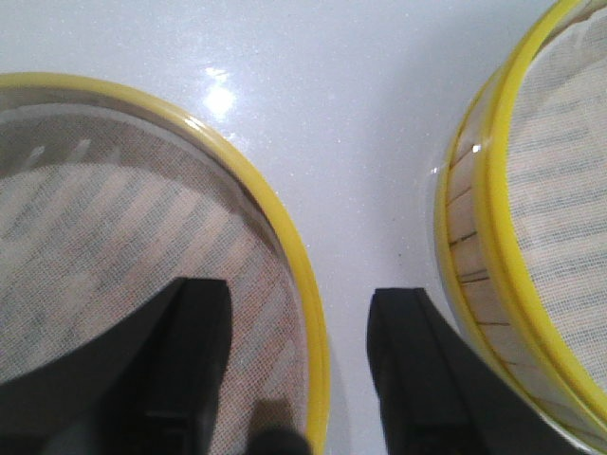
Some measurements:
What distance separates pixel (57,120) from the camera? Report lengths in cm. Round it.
20cm.
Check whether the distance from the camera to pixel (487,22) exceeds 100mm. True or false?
True.
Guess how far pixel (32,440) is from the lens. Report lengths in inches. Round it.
2in.
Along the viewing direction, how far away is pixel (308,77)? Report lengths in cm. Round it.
25cm.
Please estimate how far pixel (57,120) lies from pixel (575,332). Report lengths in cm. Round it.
23cm.
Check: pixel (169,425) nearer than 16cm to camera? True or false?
True.
